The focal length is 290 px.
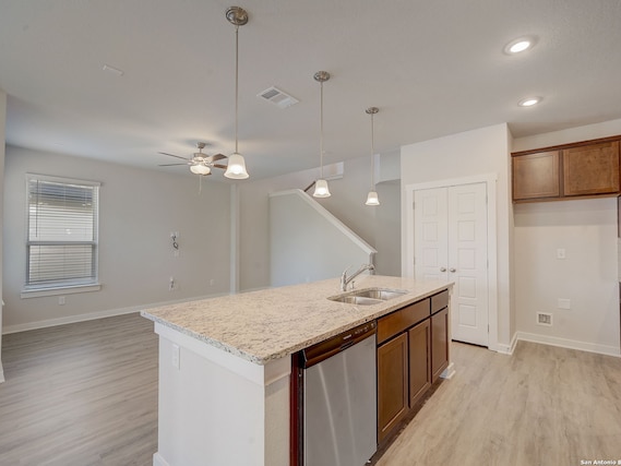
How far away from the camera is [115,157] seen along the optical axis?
5.05 m

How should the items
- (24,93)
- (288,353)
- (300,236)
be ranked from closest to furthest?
1. (288,353)
2. (24,93)
3. (300,236)

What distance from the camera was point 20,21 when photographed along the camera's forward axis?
6.47 ft

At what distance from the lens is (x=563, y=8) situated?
168cm

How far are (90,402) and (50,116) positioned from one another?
122 inches

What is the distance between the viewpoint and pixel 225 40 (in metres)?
2.09

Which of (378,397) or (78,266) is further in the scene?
(78,266)

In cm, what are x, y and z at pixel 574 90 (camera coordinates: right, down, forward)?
(249, -134, 260)

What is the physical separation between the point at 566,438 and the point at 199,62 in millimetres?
3841

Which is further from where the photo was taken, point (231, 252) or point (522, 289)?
point (231, 252)

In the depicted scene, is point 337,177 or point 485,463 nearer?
point 485,463

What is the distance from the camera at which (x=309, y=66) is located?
7.73ft

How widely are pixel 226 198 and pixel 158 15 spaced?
5376 mm

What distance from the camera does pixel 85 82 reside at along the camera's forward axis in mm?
2694

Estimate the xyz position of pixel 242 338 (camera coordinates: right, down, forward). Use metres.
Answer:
(-0.30, 0.47, 1.31)

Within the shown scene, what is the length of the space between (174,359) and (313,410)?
850 millimetres

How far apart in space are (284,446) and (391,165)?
16.8 ft

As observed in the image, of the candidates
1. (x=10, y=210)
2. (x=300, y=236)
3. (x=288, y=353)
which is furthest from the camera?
(x=300, y=236)

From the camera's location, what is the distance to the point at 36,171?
15.4 ft

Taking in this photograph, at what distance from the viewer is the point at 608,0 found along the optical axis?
1.61m

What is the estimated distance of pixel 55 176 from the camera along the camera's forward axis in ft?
15.8

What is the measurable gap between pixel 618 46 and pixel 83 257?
7.07 metres

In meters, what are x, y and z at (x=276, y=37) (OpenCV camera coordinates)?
(-0.23, -1.36, 2.04)
